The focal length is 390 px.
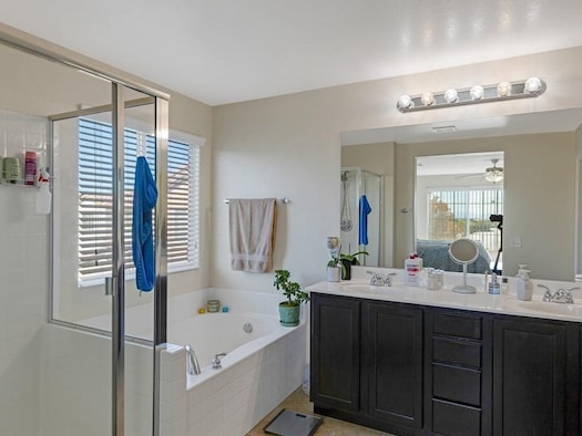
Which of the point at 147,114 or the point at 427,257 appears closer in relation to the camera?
the point at 147,114

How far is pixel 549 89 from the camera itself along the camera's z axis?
258cm

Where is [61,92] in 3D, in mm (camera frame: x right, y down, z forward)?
(-1486, -814, 2500)

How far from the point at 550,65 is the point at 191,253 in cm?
310

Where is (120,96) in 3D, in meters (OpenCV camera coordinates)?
(-0.93, -0.66, 2.11)

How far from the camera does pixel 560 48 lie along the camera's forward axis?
2527 mm

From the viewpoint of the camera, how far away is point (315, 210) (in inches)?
132

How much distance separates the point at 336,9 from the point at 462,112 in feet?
4.21

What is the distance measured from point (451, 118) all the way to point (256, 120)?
1.67 metres

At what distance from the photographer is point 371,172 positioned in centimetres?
315

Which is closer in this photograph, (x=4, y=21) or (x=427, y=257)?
(x=4, y=21)

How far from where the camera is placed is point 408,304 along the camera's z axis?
2.49 meters

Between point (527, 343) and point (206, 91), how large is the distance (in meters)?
2.95

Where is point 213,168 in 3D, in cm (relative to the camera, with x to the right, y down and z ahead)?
(-77, -49, 385)

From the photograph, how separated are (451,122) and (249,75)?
152 centimetres

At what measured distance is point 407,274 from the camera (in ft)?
9.56

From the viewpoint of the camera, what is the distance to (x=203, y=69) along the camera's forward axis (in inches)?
113

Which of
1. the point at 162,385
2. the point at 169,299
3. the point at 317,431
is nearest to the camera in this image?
the point at 162,385

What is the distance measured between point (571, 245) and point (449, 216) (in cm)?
73

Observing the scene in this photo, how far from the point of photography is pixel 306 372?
3.29 m

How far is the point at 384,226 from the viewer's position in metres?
3.09

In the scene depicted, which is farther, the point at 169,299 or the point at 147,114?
the point at 169,299

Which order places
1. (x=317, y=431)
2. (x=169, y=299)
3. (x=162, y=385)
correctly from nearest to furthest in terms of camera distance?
1. (x=162, y=385)
2. (x=317, y=431)
3. (x=169, y=299)
